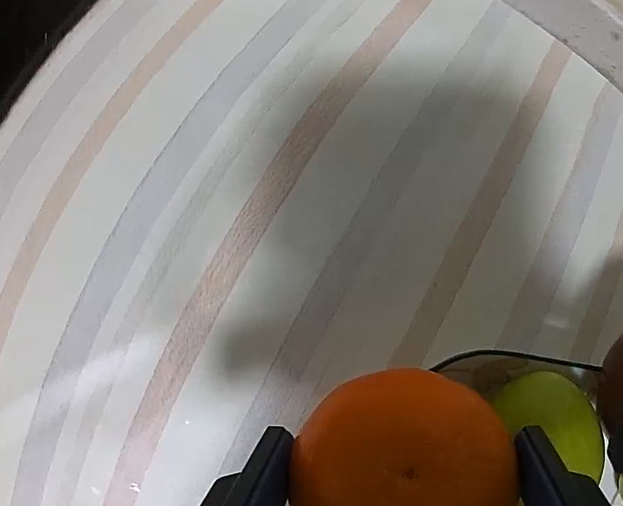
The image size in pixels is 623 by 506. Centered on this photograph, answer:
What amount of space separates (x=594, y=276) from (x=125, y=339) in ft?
0.698

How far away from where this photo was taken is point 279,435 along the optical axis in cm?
10.2

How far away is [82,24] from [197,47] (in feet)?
0.232

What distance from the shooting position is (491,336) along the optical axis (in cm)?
17.1

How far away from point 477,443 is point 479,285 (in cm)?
9.8

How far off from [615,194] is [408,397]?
17.8 centimetres

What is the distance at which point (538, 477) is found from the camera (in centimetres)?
7.8

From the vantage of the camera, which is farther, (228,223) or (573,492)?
(228,223)

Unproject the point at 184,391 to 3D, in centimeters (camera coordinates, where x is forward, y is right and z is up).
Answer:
(15.8, -5.1, -5.1)

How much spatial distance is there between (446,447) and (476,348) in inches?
3.62

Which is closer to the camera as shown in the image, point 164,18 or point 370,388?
point 370,388

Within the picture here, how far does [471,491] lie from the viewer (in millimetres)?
81

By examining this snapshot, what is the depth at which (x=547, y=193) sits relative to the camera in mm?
184

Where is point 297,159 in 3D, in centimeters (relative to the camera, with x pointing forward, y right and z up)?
(17.6, -0.6, 3.8)

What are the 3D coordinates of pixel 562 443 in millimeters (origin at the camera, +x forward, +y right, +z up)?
(112, 78, -59)

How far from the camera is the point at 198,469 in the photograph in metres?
0.153

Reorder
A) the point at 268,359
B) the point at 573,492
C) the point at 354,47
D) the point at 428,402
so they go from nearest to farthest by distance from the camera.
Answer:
the point at 573,492
the point at 428,402
the point at 268,359
the point at 354,47

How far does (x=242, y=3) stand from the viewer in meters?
0.186

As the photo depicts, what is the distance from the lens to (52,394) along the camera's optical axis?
0.500ft

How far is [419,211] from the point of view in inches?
6.97

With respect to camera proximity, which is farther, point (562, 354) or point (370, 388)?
point (562, 354)

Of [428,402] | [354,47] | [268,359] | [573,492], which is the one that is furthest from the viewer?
[354,47]

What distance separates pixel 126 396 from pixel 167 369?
21 mm
